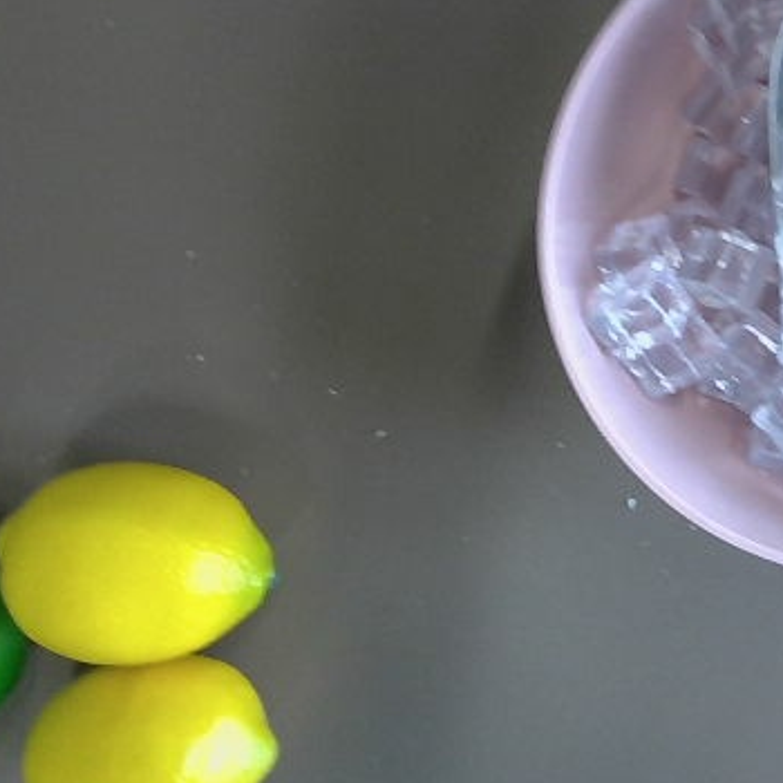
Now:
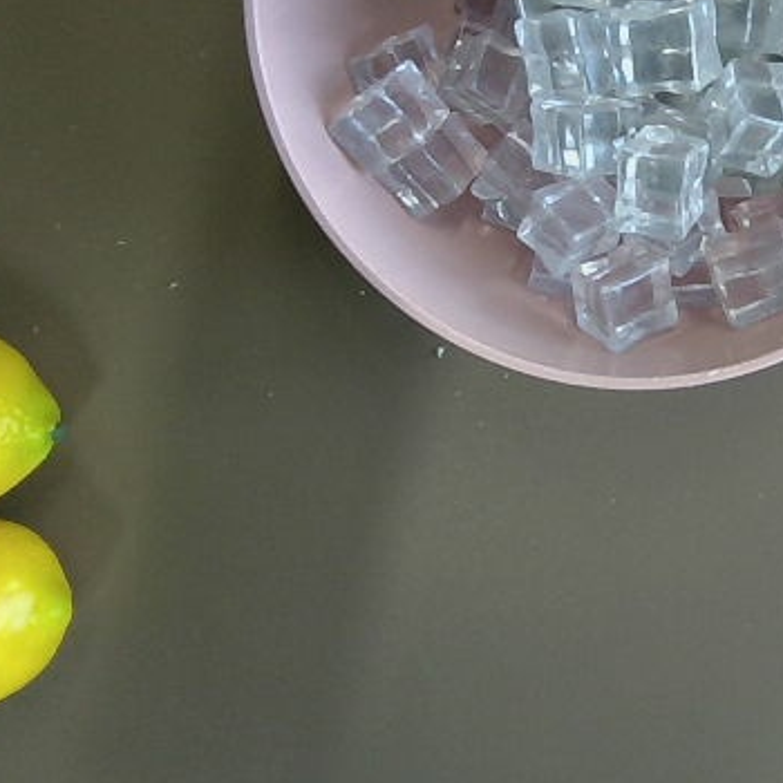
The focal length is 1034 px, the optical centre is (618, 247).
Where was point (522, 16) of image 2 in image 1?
[779, 225]
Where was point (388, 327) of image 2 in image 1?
[582, 478]
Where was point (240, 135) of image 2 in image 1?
[453, 293]
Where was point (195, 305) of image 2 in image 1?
[399, 452]
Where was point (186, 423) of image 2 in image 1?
[383, 565]
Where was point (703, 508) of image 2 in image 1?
out of view
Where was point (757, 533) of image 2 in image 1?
out of view
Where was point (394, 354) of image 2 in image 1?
[587, 504]
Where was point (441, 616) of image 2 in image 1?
[618, 757]
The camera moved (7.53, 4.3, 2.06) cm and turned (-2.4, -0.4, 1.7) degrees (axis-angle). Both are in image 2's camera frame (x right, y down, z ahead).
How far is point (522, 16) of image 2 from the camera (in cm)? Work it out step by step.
Same point in image 1: (779, 225)
Lens distortion: small
Without the rotation = (779, 225) rotated by (2.4, 0.4, -1.7) degrees = (785, 177)
Shift in x = 785 - 522 = 263 px
Pixels from centre = 785 - 618 = 167 px
Depth = (focal length * move right - pixels from centre * move ahead) / shift = (1034 * 7.53 - 167 * 2.06) / 263 = (7786.02 - 344.02) / 263 = 7442 / 263 = 28.3 cm
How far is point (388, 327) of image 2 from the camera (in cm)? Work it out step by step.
Same point in image 1: (582, 478)
Lens distortion: small
Without the rotation = (582, 478) rotated by (2.4, 0.4, -1.7) degrees = (596, 434)
Shift in x = 596 - 388 = 208 px
Pixels from centre = 596 - 618 = -22 px
Depth = (focal length * move right - pixels from centre * move ahead) / shift = (1034 * 7.53 - (-22) * 2.06) / 208 = (7786.02 - (-45.32)) / 208 = 7831.34 / 208 = 37.7 cm
